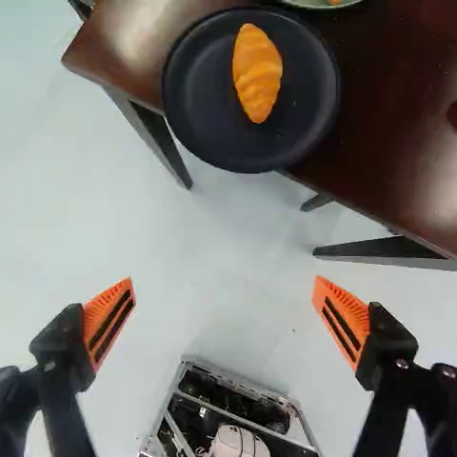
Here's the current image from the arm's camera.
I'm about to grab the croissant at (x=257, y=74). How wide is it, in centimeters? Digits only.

6.6

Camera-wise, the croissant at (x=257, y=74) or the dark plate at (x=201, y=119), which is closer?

croissant

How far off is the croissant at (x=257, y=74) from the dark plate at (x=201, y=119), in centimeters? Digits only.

9.5

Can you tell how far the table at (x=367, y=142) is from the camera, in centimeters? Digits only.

33.1

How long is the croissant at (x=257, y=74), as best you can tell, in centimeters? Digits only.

13.3

